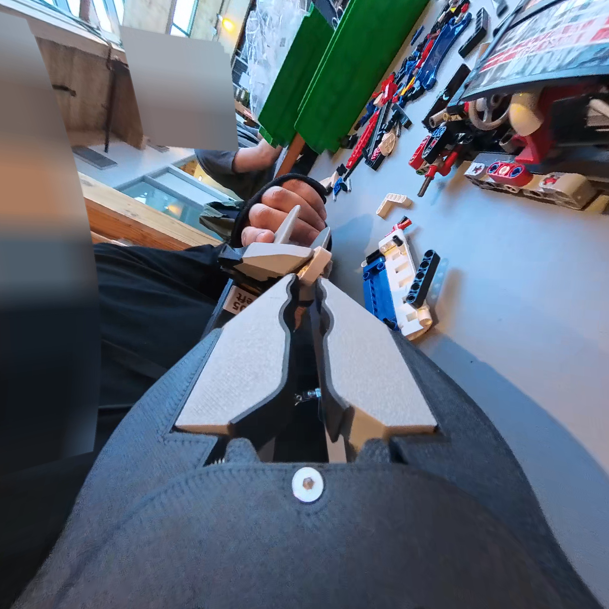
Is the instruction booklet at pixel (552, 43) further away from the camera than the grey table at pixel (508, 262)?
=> nope
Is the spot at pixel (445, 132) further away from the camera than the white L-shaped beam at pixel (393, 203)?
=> nope
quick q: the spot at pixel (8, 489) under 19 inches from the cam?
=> yep
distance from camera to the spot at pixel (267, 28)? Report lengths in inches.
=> 25.6 inches
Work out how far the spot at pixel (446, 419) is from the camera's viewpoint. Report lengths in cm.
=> 6.5 centimeters
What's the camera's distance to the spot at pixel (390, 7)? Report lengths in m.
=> 0.420 meters
